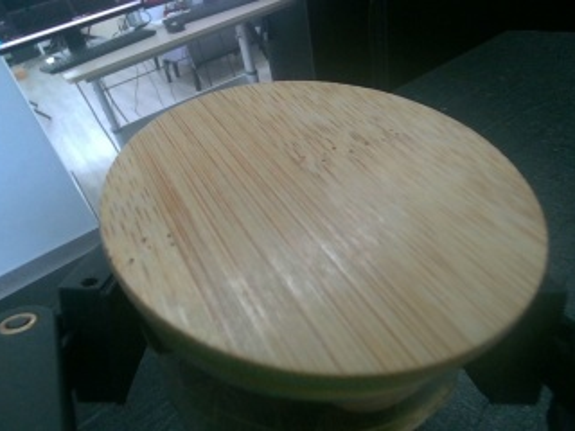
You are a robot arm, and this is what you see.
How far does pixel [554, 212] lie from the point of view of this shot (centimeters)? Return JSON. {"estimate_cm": 17.5}
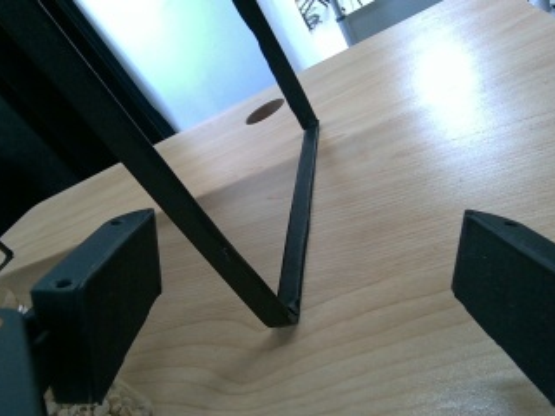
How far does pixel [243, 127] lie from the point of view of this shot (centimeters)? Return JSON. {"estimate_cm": 42.0}
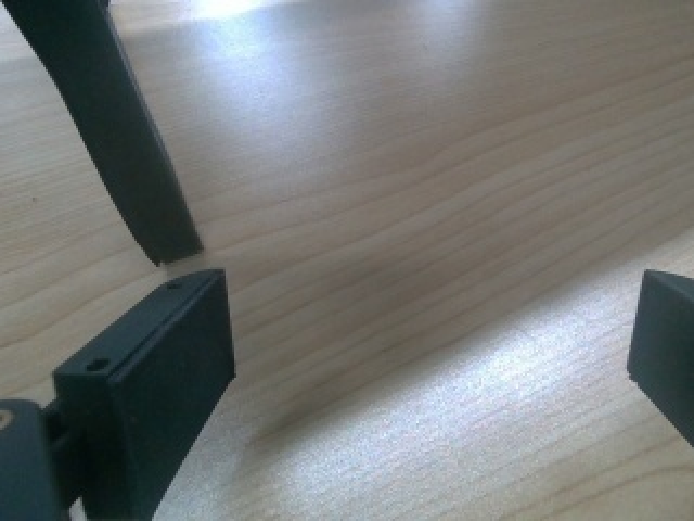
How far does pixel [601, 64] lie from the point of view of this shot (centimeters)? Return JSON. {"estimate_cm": 21.2}
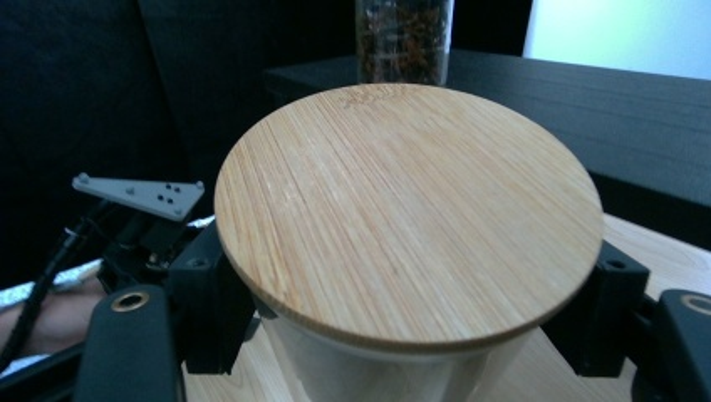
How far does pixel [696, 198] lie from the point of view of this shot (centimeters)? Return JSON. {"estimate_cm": 11.7}
